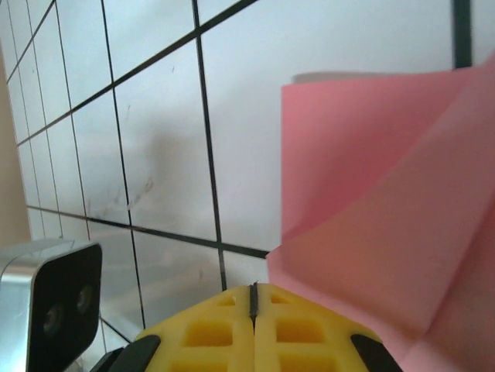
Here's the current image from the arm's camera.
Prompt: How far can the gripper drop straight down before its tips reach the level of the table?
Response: The tips are 2.9 cm up.

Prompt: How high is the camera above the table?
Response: The camera is at 9.1 cm.

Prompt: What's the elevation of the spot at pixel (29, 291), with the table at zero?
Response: It's 7.7 cm up.

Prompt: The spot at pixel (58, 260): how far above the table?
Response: Its height is 6.7 cm.

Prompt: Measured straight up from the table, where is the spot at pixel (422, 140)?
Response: Its height is 0.0 cm.

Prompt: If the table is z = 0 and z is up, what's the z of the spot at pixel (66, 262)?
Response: Its height is 6.4 cm.

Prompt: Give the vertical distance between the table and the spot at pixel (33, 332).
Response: Its height is 7.8 cm.

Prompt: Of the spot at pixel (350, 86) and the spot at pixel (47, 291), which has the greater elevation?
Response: It's the spot at pixel (47, 291).

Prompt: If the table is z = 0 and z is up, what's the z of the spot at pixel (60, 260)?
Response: Its height is 6.7 cm.

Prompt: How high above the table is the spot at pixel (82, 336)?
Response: It's 6.1 cm up.

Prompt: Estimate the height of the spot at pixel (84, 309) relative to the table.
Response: It's 5.9 cm up.

